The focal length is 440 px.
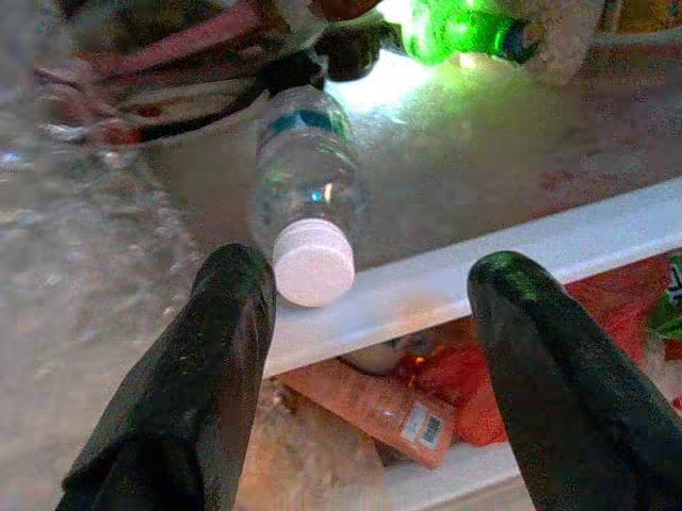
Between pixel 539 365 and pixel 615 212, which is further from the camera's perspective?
pixel 615 212

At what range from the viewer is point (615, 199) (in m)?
0.188

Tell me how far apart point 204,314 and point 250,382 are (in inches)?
0.68

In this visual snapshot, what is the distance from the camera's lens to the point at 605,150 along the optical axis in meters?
0.237

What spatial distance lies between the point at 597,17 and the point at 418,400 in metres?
0.306

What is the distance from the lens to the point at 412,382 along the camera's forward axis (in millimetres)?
327

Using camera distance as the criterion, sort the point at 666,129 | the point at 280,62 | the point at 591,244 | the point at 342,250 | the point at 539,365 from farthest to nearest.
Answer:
the point at 280,62, the point at 666,129, the point at 591,244, the point at 342,250, the point at 539,365

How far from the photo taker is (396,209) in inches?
8.61

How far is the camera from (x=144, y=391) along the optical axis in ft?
0.192

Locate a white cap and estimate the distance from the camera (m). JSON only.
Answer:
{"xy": [311, 262], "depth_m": 0.146}

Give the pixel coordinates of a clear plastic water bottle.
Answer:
[309,176]

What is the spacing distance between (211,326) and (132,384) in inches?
0.53

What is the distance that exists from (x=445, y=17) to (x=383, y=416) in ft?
1.036

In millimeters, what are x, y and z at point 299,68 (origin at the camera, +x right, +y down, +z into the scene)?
(-31, -129, 299)

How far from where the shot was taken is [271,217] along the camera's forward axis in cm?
18.0

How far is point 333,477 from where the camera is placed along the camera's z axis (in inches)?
11.57

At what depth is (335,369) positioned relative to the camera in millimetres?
295

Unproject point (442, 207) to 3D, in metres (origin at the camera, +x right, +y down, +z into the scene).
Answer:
(0.050, -0.024, 0.216)

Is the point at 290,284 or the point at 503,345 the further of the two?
the point at 290,284
